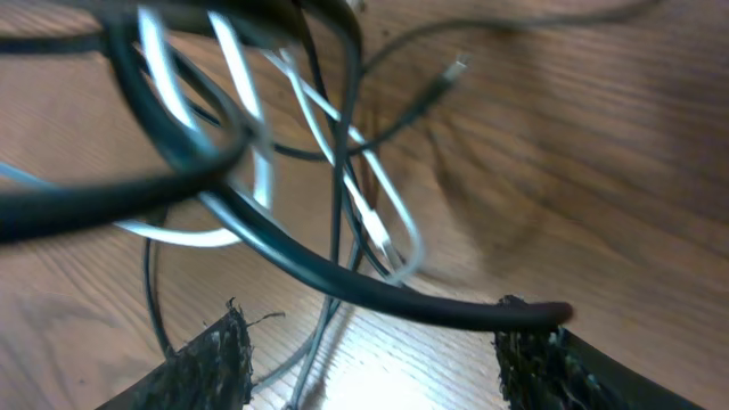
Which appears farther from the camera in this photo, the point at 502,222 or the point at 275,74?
the point at 275,74

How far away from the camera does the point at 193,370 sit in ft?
0.235

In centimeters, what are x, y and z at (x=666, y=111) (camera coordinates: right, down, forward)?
(15.8, -4.8, 18.9)

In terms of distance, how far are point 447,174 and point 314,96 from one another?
0.359 feet

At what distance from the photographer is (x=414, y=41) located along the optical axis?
24.4 centimetres

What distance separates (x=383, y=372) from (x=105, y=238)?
0.817ft

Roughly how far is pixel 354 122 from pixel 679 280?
194mm

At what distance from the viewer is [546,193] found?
7.88 inches

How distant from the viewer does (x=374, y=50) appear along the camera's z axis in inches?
9.97

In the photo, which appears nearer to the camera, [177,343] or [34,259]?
[177,343]

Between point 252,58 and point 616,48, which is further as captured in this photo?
point 252,58

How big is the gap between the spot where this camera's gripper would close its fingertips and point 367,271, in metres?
0.129

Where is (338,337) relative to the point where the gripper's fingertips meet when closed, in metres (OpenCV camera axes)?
(-0.013, 0.046, 0.127)

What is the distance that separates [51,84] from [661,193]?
50.8cm

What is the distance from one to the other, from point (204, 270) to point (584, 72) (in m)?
0.272

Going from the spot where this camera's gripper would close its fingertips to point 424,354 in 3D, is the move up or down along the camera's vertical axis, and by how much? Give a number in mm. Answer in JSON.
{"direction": "down", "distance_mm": 49}

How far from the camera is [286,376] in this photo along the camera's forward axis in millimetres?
227

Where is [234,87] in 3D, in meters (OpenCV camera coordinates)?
(-0.099, -0.091, 0.288)

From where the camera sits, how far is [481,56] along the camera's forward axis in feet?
0.746

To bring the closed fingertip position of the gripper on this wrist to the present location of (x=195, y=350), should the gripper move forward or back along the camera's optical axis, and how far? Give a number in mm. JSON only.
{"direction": "back", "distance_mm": 20}

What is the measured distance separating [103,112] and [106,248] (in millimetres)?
128

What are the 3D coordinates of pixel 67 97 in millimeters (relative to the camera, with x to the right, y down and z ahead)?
(-284, -103, 354)

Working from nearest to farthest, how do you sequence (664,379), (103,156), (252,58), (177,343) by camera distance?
(664,379), (177,343), (252,58), (103,156)

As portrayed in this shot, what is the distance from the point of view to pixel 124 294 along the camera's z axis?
11.09 inches

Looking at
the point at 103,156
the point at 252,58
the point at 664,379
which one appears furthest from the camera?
the point at 103,156

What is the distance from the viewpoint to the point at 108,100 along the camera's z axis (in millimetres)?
333

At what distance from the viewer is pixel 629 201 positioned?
187 millimetres
